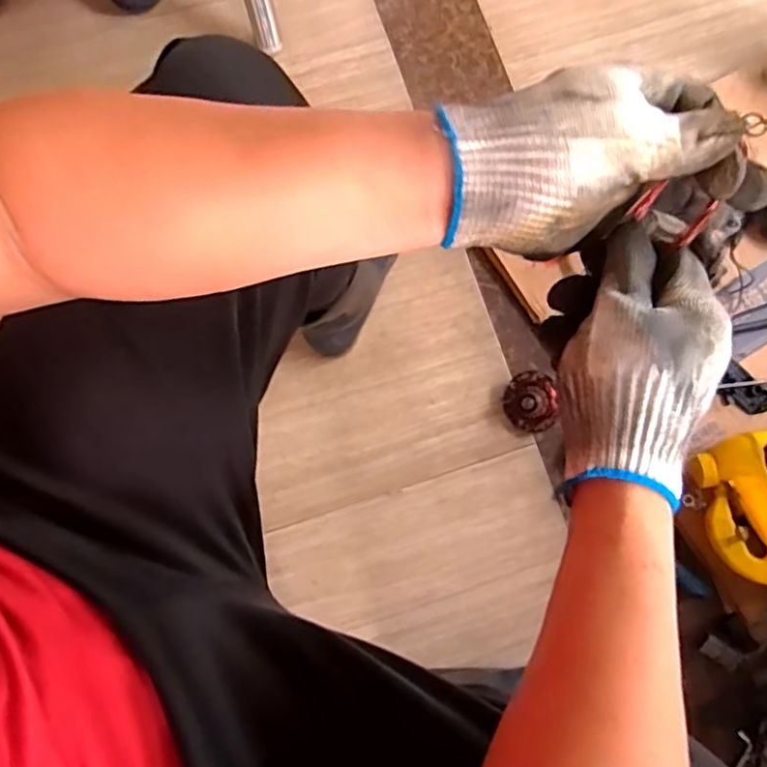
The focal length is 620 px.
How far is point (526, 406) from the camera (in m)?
0.759
